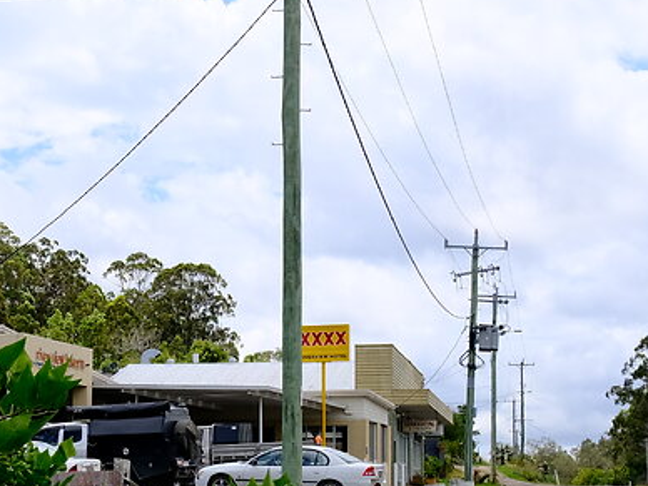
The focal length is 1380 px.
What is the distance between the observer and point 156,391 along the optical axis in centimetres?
4512

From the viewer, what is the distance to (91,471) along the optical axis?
1931 cm

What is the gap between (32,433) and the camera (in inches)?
141

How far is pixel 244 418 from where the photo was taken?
165ft

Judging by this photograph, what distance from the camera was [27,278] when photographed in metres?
62.1

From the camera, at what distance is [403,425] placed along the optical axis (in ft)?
224

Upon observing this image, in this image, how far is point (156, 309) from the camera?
6694 cm

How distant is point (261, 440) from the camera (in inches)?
1652

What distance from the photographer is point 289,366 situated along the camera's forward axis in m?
15.0

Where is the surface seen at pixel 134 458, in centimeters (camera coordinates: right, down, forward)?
(-367, 416, 2623)
